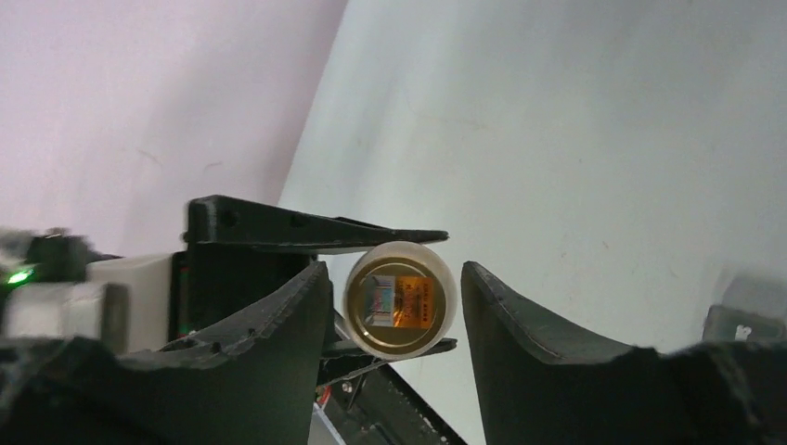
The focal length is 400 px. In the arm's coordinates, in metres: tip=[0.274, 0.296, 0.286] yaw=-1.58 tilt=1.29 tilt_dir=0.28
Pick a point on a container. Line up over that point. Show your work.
Container: at (400, 291)
Going straight down, the gripper lands at: (412, 272)
Error right in the picture ≈ -0.004 m
Error up in the picture ≈ -0.007 m
Picture right, in the arm's axes = (cos(yaw), sin(yaw)) = (cos(-1.58), sin(-1.58)) = (-0.009, -1.000)
Picture up, in the arm's axes = (-sin(yaw), cos(yaw)) = (1.000, -0.009)
Move = error right × picture right + error up × picture up = -0.004 × (-0.009, -1.000) + (-0.007) × (1.000, -0.009) = (-0.007, 0.004) m
Goal = tip + move = (0.274, 0.296) + (-0.007, 0.004) = (0.267, 0.300) m
Length of the move = √((-0.007)² + 0.004²) = 0.008 m
Lined up to begin with (within 0.02 m)? 0.008 < 0.02, so yes
